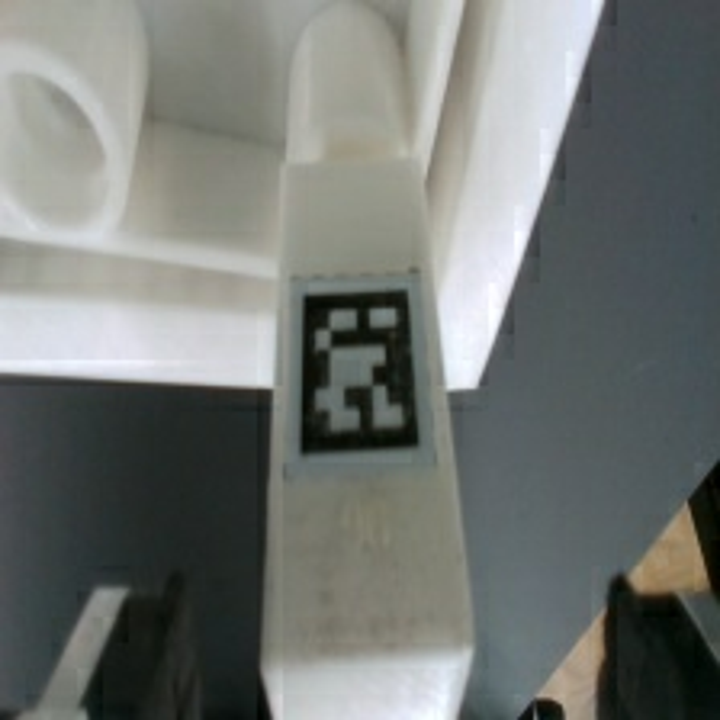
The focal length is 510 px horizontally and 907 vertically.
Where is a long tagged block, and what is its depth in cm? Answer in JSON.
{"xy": [368, 615], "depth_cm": 7.4}
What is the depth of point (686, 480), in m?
0.259
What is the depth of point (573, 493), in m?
0.260
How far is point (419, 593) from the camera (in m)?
0.075
